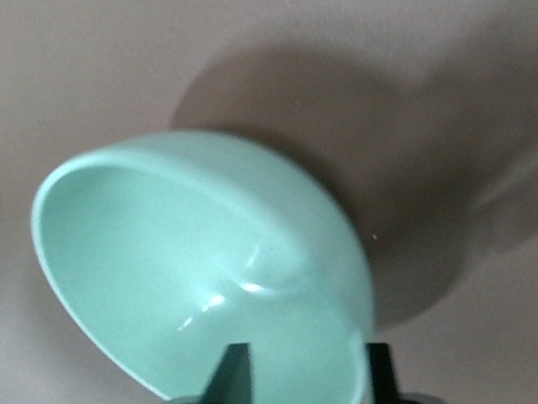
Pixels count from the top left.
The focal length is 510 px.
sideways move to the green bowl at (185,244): Left by 6.1 cm.
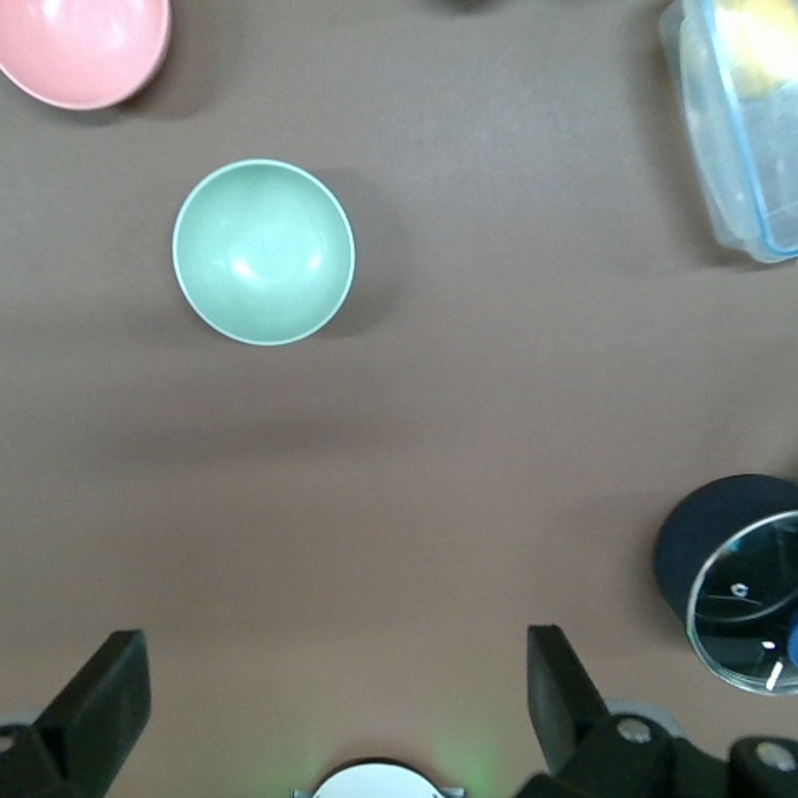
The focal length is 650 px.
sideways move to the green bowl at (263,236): Left by 8.2 cm.
